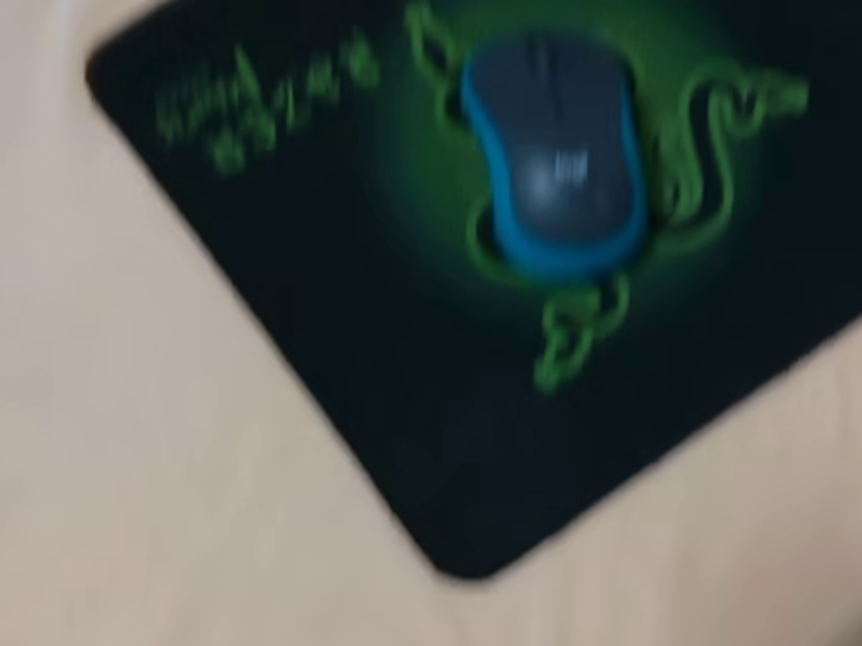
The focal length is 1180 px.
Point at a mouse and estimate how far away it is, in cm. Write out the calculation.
Location: (545, 94)
Endpoints: (487, 167), (637, 144)
Apparent size = √((637 - 487)² + (167 - 144)²) = 152 px
True size ≈ 5.4 cm
Distance from the camera = focal length × true size / apparent size = 1180 × 5.4 / 152 = 41.9 cm
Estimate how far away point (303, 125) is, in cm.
44.6
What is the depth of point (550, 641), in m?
0.42
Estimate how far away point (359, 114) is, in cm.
44.8
